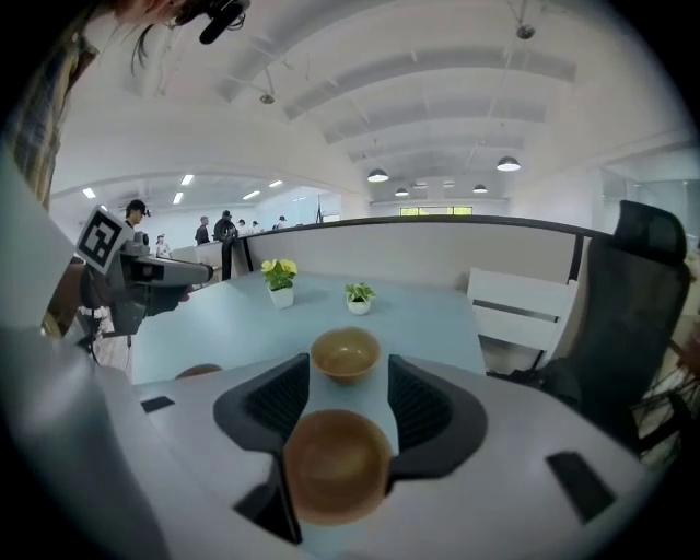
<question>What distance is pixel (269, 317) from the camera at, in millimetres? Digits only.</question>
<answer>444</answer>
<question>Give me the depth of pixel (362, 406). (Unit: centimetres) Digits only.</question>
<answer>19.7</answer>
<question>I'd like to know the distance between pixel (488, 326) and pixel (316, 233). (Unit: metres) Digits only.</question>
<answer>0.818</answer>
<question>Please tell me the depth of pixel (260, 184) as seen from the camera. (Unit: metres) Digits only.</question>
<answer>4.325</answer>
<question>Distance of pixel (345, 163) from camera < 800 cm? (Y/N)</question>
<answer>Y</answer>
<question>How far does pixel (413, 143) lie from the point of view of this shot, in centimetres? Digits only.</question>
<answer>354.5</answer>
